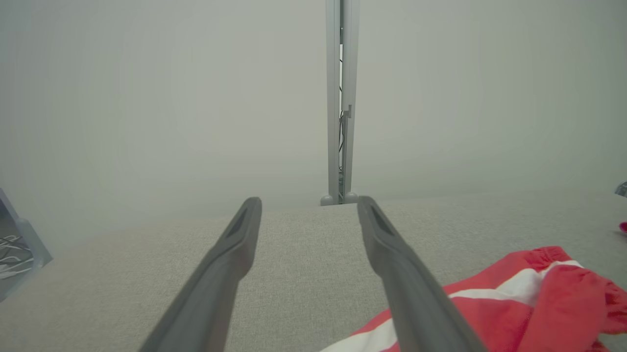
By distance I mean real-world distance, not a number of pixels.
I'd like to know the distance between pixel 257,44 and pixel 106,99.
39.4 cm
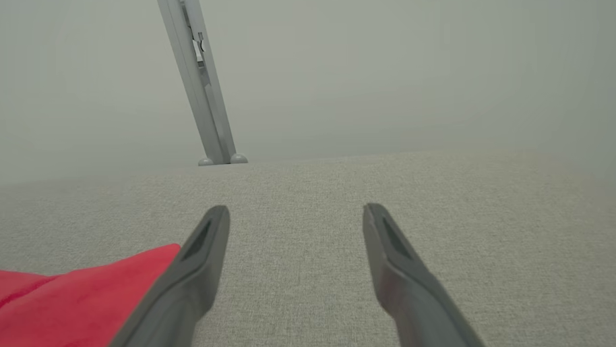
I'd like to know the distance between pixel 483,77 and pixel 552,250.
44.9 cm
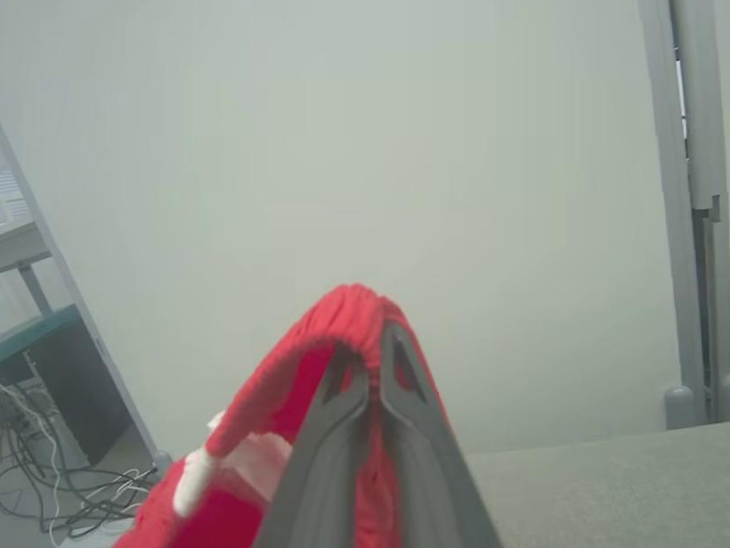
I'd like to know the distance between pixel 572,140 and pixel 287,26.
39.7 cm
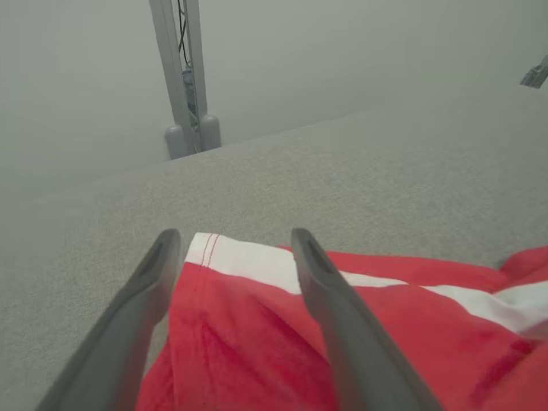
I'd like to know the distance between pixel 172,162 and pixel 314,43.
41.0 cm
